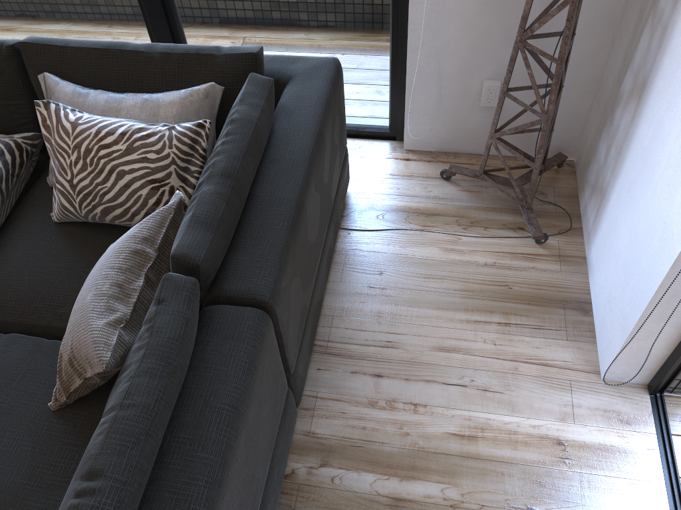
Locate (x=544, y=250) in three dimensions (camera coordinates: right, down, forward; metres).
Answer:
(0.72, -0.05, 2.09)

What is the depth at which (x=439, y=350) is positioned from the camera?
1863 millimetres

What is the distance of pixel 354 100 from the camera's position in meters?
2.43

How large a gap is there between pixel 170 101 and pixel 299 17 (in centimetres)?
73

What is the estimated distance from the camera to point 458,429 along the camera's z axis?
5.57 feet

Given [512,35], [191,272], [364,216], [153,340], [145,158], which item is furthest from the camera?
[364,216]

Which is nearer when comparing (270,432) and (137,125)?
(270,432)

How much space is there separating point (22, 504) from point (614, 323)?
62.0 inches

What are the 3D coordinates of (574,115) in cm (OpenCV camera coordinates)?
(88, -56, 222)

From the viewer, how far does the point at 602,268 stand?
1867mm

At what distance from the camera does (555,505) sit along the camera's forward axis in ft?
5.10

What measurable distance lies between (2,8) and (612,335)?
255 centimetres

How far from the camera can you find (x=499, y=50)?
6.76 feet

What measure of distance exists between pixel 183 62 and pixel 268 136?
0.38 metres

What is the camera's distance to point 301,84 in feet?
5.93

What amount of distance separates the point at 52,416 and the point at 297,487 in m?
0.66

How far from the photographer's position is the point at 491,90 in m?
2.16

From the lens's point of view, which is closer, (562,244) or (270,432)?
(270,432)

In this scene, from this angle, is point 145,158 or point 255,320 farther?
point 145,158

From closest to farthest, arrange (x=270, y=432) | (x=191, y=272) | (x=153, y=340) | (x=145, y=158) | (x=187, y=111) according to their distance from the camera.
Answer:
1. (x=153, y=340)
2. (x=191, y=272)
3. (x=270, y=432)
4. (x=145, y=158)
5. (x=187, y=111)

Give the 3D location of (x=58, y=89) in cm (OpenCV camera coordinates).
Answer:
(-84, -52, 176)

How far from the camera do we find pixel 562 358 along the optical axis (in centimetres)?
182

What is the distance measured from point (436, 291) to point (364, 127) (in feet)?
2.90
